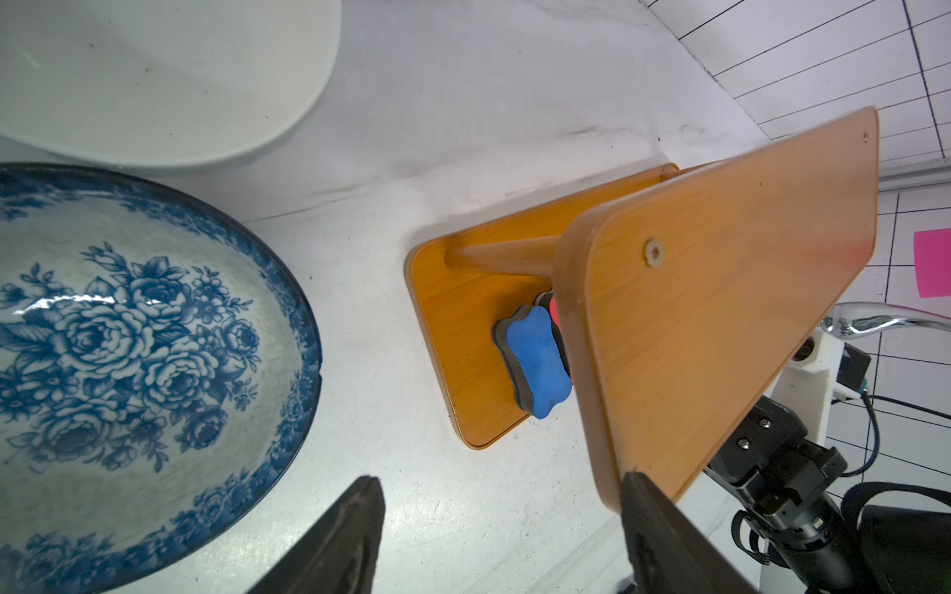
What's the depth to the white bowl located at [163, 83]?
5.5 inches

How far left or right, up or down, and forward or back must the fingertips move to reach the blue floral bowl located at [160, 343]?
Left: 5.5 inches / up: 0.4 inches / forward: 2.1 inches

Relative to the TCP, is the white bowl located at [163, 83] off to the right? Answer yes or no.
No

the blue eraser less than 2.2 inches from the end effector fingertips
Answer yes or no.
No

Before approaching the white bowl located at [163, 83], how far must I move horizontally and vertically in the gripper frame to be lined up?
Left: 5.5 inches / up: 4.0 inches

